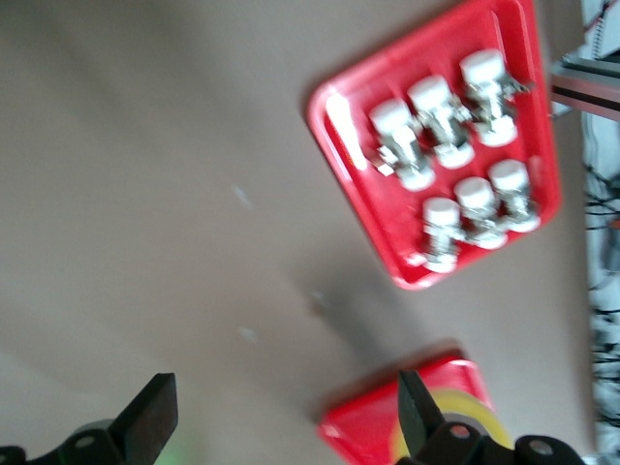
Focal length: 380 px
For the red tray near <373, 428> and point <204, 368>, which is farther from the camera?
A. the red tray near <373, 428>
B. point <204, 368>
A
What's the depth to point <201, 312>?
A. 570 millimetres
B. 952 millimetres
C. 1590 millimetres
A
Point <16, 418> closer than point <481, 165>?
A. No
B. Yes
A
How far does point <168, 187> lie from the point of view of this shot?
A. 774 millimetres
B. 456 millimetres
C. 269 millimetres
B
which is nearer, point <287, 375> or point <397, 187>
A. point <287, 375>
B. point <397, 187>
B
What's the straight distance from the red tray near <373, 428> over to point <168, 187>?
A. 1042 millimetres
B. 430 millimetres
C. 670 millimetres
C
